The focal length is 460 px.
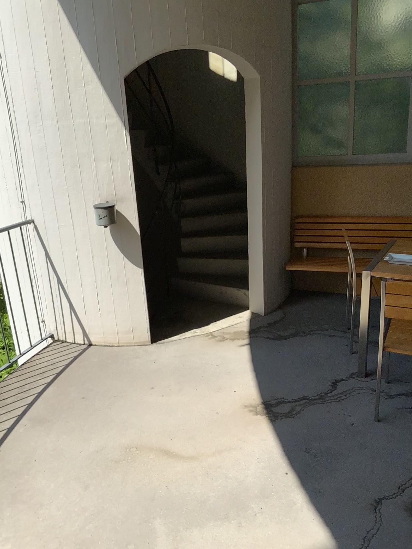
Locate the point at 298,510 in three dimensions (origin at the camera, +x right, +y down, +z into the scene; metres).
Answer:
(0.41, 1.05, 1.99)

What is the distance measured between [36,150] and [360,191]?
284 centimetres

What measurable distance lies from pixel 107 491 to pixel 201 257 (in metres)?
3.00

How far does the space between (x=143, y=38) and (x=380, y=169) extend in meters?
2.40

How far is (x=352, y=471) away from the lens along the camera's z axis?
2191 mm

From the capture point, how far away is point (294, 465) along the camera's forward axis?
7.42ft

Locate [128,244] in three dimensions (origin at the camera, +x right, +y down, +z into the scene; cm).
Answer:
(-58, -18, 345)

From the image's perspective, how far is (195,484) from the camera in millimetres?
2168

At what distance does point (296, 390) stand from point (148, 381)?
0.98 metres

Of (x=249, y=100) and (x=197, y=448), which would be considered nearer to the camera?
(x=197, y=448)

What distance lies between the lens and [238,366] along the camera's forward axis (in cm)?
325

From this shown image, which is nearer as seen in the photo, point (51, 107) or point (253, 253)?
point (51, 107)

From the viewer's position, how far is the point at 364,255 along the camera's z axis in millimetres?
4191

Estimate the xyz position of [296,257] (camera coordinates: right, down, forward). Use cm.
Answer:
(92, -11, 464)

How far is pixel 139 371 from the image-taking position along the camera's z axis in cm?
325

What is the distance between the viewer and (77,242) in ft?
11.4

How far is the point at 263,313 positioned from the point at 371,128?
1.98 metres

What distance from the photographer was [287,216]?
14.6 ft

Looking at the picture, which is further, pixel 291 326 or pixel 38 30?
pixel 291 326

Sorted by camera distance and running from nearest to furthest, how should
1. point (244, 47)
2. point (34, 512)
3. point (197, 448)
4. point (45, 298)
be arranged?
1. point (34, 512)
2. point (197, 448)
3. point (244, 47)
4. point (45, 298)

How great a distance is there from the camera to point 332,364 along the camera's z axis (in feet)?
10.5

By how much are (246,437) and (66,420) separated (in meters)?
1.07

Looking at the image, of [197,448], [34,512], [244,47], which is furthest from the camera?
[244,47]
